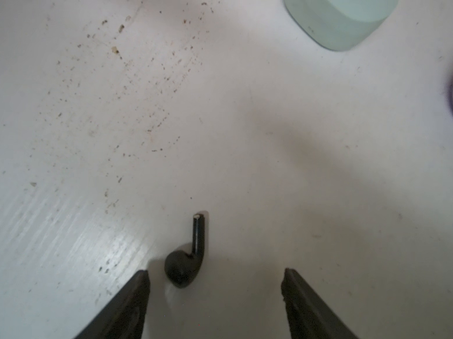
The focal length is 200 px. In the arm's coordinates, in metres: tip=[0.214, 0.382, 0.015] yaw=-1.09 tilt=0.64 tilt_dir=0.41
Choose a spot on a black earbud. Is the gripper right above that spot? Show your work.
Black earbud: at (182, 268)
Spot straight below the gripper: (213, 276)
Error right in the image ≈ -0.016 m
Error up in the image ≈ 0.006 m
Image right, in the arm's axes = (cos(yaw), sin(yaw)) = (cos(-1.09), sin(-1.09)) = (0.462, -0.887)
Image up, in the arm's axes = (-sin(yaw), cos(yaw)) = (0.887, 0.462)
Move = error right × image right + error up × image up = -0.016 × (0.462, -0.887) + 0.006 × (0.887, 0.462) = (-0.002, 0.017) m
Goal = tip + move = (0.214, 0.382) + (-0.002, 0.017) = (0.212, 0.399) m
Distance to move = √((-0.002)² + 0.017²) = 0.017 m
Lined up (within 0.02 m)? 0.017 < 0.02, so yes
